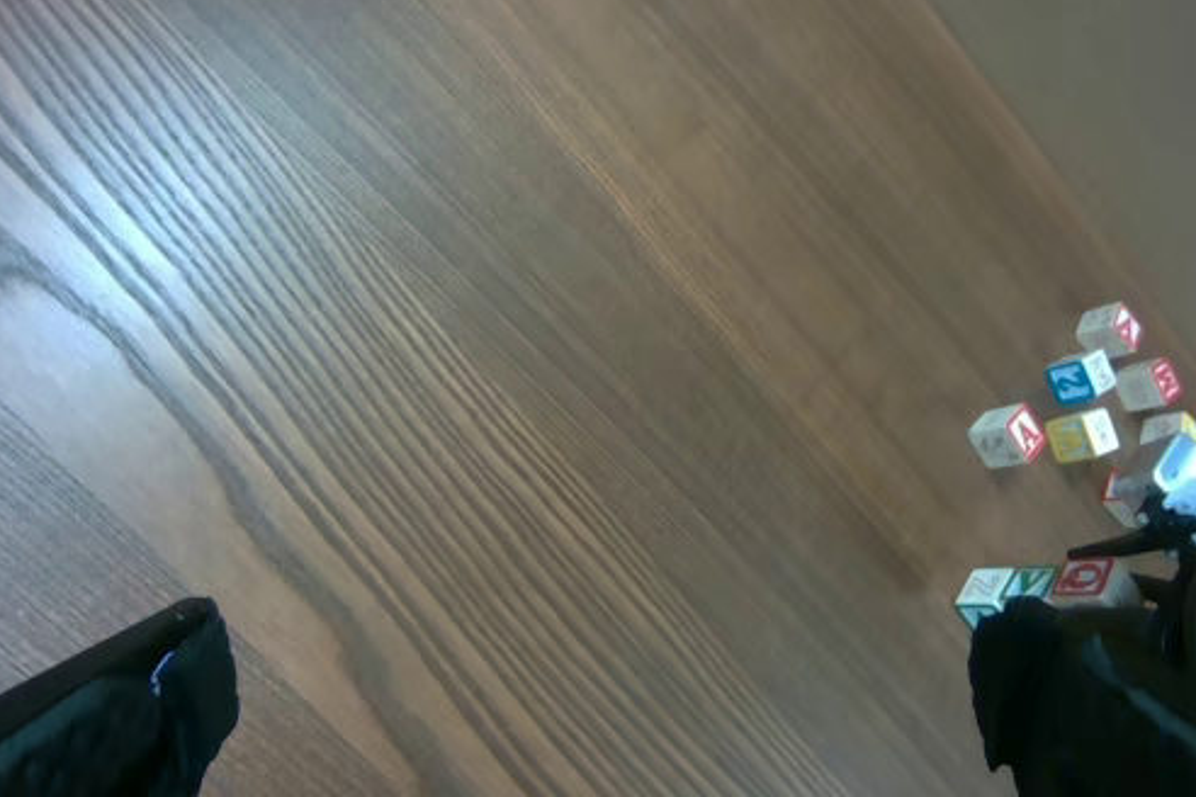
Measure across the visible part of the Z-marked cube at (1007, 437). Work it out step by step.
True span ≈ 4.0 cm
Edges: (977, 453), (1035, 423)
Apparent span = √((1035 - 977)² + (453 - 423)²) = 65 px
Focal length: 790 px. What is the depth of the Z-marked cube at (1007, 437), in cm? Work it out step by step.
Distance = focal length · true span / apparent span = 790 · 4.0 / 65 = 48.6 cm
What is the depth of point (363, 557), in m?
0.331
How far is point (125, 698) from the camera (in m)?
0.075
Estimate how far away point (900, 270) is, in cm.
53.0
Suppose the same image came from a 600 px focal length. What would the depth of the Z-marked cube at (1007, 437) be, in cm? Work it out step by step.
Distance = focal length · true span / apparent span = 600 · 4.0 / 65 = 36.9 cm
